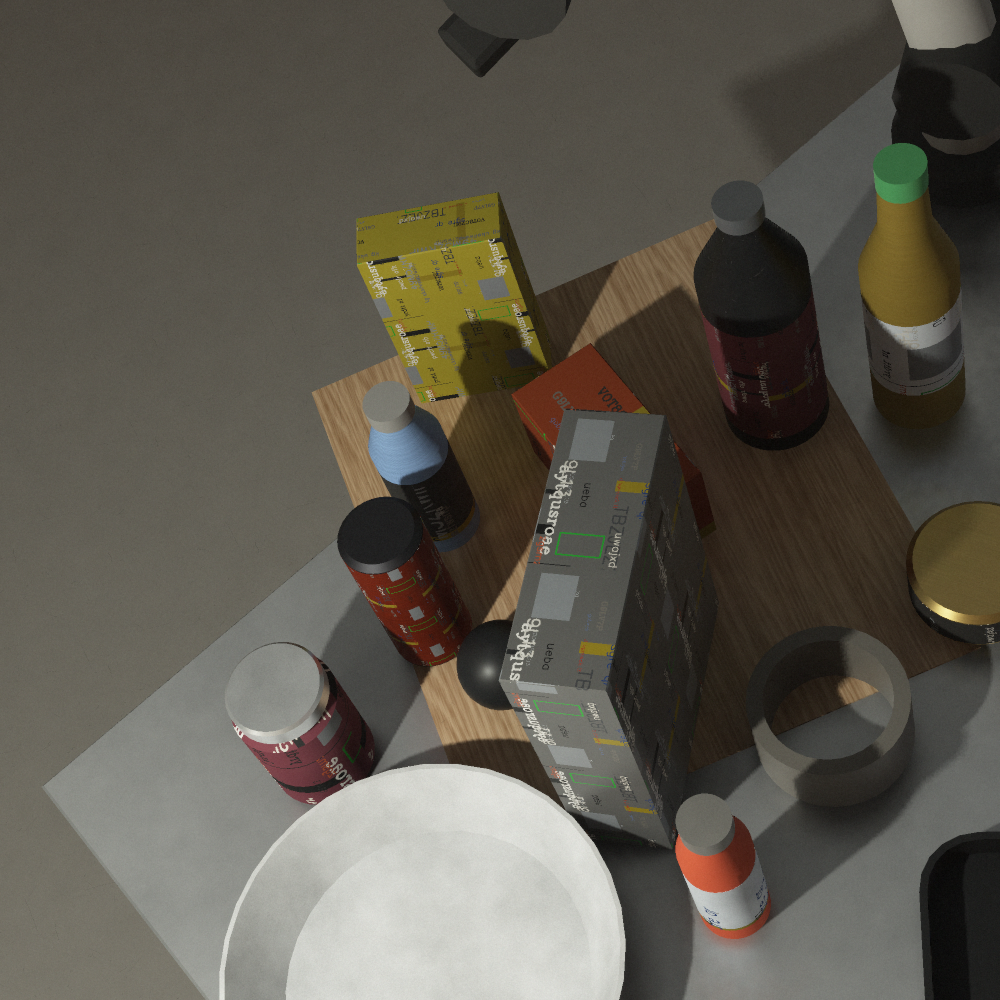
What's the distance to point x=54, y=791 from the camera position? Give it in feet.
4.2 ft

Is the camera closer to point x=368, y=311 than to point x=407, y=393? Write 1 for yes and 0 for no.
0

Give the 3D distance separating the box near x=454, y=297 and the bottle near x=761, y=323. Give it in feet.
0.7 ft

How far from the camera would you say the bottle near x=761, y=323 is? Give it in feet.
3.9 ft

